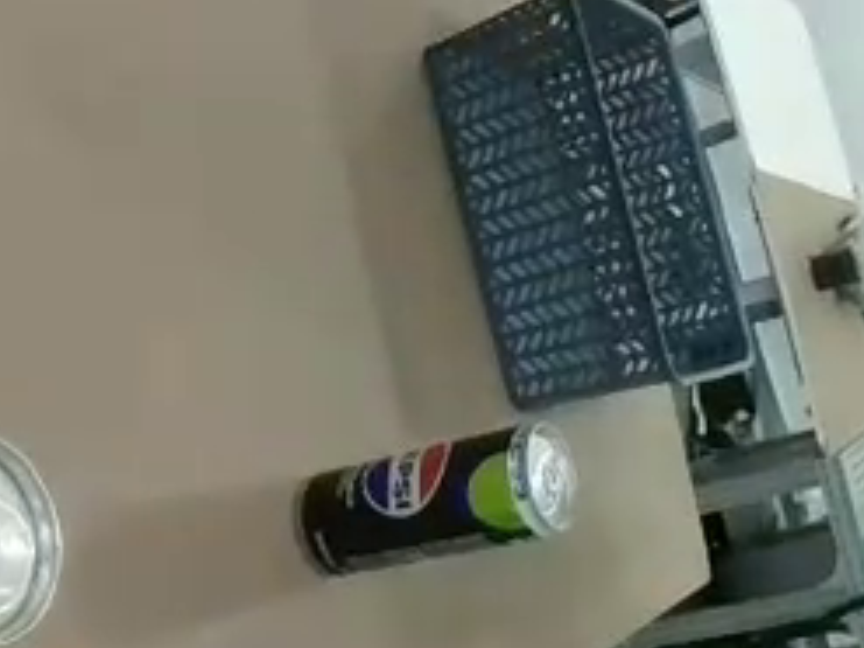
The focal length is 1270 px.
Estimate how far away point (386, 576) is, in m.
0.72
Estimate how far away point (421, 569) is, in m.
0.75
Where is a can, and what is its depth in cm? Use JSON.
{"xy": [501, 485], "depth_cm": 59.4}
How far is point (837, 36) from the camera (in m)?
4.03
